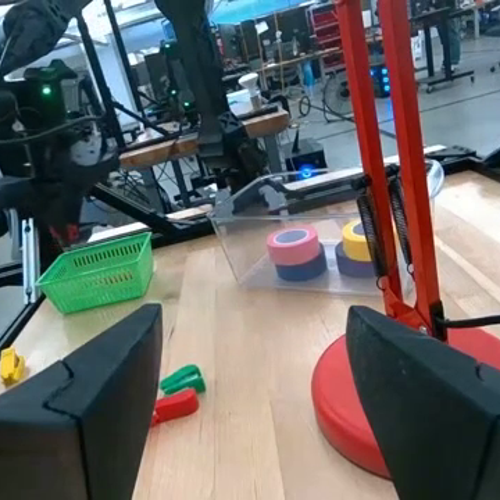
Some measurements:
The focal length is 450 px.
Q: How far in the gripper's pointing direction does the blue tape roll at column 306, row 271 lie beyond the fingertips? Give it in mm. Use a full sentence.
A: The remaining forward travel before the fingers are even with the blue tape roll at column 306, row 271 is 360 millimetres.
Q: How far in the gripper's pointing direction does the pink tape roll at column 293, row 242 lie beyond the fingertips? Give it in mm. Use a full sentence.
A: The remaining forward travel before the fingers are even with the pink tape roll at column 293, row 242 is 355 millimetres.
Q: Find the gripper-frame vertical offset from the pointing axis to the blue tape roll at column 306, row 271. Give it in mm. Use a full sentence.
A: The gripper's vertical error to the blue tape roll at column 306, row 271, expressed in its own frame, is 143 millimetres down.
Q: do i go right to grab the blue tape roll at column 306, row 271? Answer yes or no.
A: Yes
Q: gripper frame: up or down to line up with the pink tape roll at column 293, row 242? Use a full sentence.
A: For pointing at the pink tape roll at column 293, row 242, the required vertical shift in gripper coordinates is down.
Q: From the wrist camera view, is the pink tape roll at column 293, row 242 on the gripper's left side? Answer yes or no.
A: No
